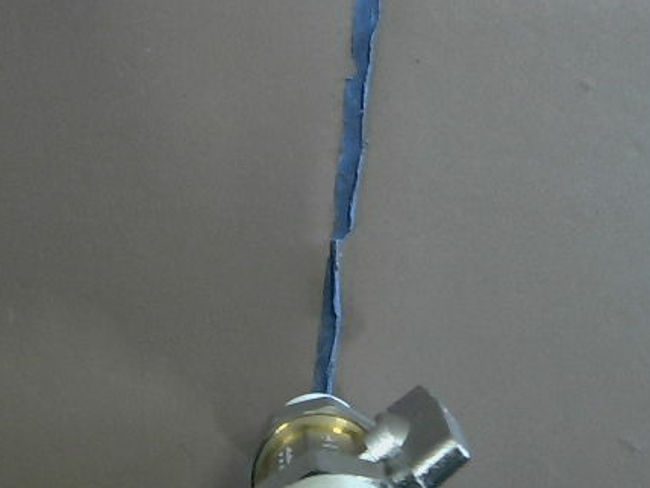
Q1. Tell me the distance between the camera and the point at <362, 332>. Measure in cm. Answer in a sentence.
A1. It's about 24.7 centimetres away.

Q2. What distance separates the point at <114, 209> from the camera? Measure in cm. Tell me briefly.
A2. Approximately 24.0 centimetres.

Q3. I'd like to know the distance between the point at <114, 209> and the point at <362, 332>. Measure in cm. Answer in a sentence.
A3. I'd say 9.6 centimetres.

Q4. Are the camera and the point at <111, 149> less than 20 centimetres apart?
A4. no

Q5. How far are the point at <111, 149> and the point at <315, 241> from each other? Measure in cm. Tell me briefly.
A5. Roughly 7.8 centimetres.

